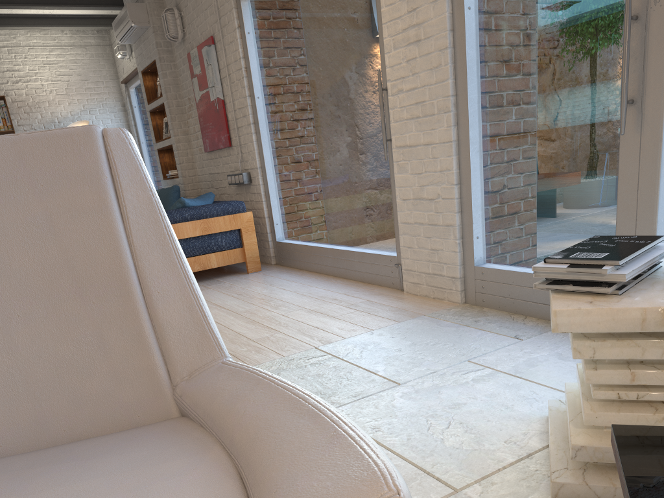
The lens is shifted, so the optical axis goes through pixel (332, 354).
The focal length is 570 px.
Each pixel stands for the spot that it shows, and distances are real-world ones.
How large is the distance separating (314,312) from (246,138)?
2.46 metres

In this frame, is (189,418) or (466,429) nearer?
(189,418)

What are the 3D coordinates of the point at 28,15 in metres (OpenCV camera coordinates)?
(-3.80, -4.23, 7.07)

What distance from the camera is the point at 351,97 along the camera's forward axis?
3.79 m

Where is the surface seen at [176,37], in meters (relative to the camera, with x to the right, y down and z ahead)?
(-1.57, -3.20, 5.70)

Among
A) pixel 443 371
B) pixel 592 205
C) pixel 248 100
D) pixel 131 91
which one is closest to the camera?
pixel 443 371

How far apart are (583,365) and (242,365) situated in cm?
86

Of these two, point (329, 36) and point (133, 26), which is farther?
point (133, 26)

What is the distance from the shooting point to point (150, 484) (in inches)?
34.2

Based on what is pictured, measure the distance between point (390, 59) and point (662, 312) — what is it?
8.56ft

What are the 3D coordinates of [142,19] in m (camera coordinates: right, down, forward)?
(-2.01, -3.55, 5.99)

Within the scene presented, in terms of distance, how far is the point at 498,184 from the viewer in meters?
2.92

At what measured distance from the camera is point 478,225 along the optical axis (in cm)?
308

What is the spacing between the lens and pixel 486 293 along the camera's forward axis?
311cm

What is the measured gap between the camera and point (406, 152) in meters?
3.31

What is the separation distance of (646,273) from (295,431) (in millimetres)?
1092

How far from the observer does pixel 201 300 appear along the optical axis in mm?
1162

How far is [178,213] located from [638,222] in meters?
3.53

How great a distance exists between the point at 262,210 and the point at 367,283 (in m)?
1.67

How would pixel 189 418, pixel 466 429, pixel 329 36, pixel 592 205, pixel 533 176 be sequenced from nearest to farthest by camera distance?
pixel 189 418 < pixel 466 429 < pixel 592 205 < pixel 533 176 < pixel 329 36

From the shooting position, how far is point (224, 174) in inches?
229

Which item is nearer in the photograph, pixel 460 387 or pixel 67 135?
pixel 67 135

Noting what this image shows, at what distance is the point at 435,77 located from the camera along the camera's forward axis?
2962 mm
